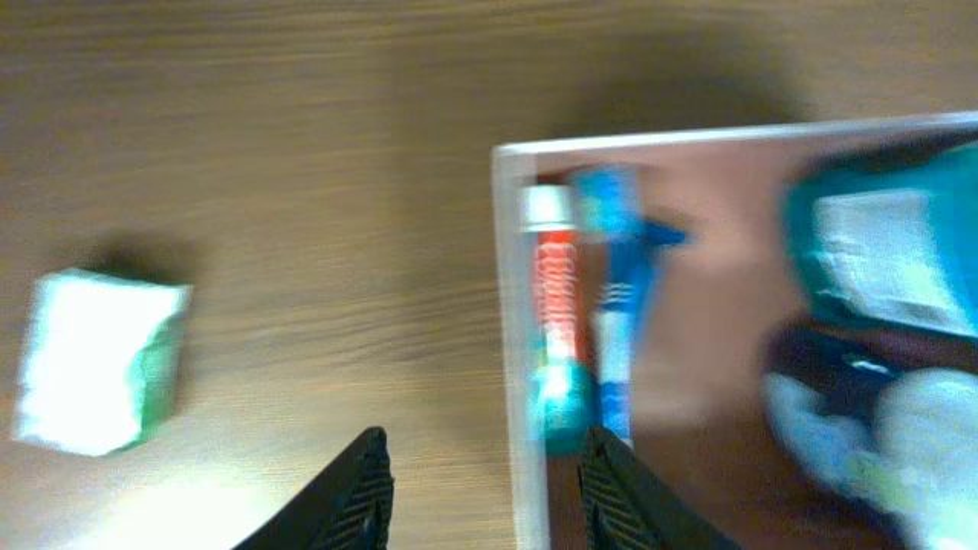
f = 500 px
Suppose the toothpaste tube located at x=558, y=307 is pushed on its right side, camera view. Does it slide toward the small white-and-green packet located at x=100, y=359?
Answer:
Yes.
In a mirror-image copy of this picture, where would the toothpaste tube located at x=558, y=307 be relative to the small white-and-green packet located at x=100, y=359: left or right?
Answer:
Left.
